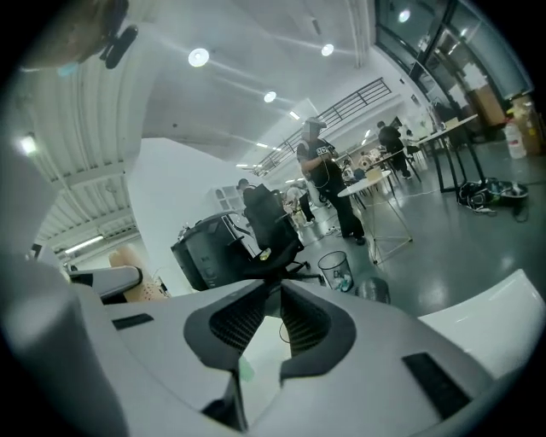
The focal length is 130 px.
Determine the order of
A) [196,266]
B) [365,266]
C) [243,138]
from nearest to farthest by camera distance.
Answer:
[365,266] → [196,266] → [243,138]

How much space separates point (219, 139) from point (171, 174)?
4995mm

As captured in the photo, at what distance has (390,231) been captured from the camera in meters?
1.166

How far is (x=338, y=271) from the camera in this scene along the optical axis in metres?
0.878

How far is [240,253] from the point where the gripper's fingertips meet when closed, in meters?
1.290

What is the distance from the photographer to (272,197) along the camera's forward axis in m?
1.404

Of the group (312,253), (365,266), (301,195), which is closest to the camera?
(365,266)

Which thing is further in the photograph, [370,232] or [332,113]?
[332,113]

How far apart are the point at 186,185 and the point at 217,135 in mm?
4859

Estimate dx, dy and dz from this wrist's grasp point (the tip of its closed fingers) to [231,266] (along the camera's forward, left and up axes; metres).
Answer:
(1.078, 0.393, -0.443)

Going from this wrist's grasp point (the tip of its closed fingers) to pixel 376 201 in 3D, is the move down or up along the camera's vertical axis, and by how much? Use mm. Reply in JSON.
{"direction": "up", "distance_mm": 354}

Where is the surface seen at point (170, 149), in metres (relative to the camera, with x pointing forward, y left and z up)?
(2.356, 2.402, 1.562)

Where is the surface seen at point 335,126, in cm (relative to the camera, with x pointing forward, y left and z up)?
(443.9, -265.0, 375.0)

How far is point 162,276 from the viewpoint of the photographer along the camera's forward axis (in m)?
1.088

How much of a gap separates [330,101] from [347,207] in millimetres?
6016

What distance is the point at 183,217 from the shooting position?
2030 millimetres

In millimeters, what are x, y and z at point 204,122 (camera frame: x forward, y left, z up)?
(4506, 2975, 4098)

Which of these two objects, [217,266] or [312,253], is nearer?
[217,266]

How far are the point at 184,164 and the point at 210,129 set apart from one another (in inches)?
154.59

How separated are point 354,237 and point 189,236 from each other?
1993 mm

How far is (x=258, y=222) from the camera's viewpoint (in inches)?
58.32

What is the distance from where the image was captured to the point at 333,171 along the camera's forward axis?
4.436ft

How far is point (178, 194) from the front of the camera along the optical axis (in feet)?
7.030

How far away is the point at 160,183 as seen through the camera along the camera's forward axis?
192.2 cm

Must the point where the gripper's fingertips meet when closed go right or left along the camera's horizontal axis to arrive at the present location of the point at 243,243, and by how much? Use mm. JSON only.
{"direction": "left", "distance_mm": 314}

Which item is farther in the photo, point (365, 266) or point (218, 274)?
point (218, 274)

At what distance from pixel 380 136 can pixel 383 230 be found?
2547 millimetres
